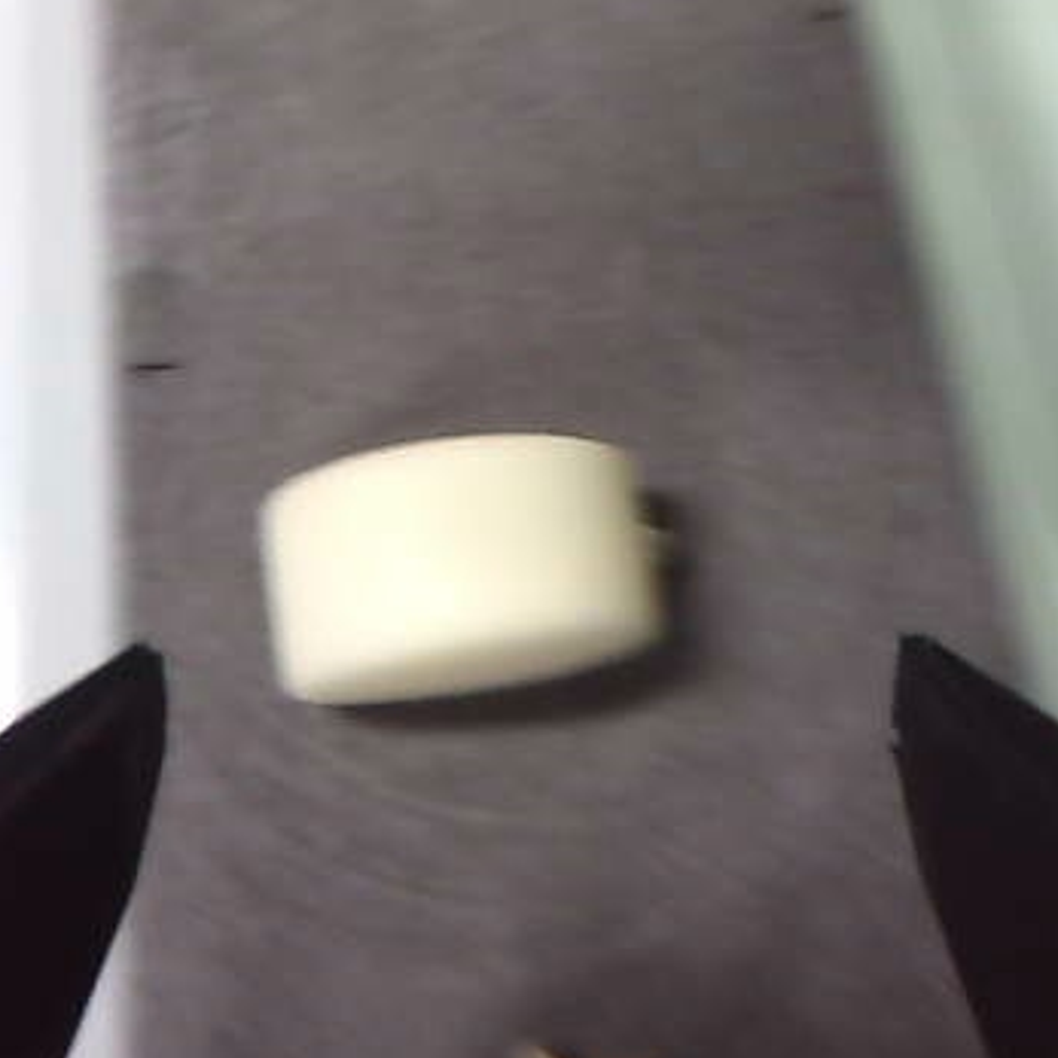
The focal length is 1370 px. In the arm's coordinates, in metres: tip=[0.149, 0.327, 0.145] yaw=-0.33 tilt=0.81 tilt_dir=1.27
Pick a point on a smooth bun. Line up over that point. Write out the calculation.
Smooth bun: at (452, 568)
Going straight down, the gripper lands at: (542, 833)
Error right in the image ≈ -0.014 m
Error up in the image ≈ 0.033 m
Image right, in the arm's axes = (cos(yaw), sin(yaw)) = (cos(-0.33), sin(-0.33)) = (0.946, -0.324)
Image up, in the arm's axes = (-sin(yaw), cos(yaw)) = (0.324, 0.946)
Move = error right × image right + error up × image up = -0.014 × (0.946, -0.324) + 0.033 × (0.324, 0.946) = (-0.003, 0.036) m
Goal = tip + move = (0.149, 0.327) + (-0.003, 0.036) = (0.146, 0.363) m
Distance to move = √((-0.003)² + 0.036²) = 0.036 m
Lined up to begin with (within 0.02 m)? 0.036 ≥ 0.02, so no
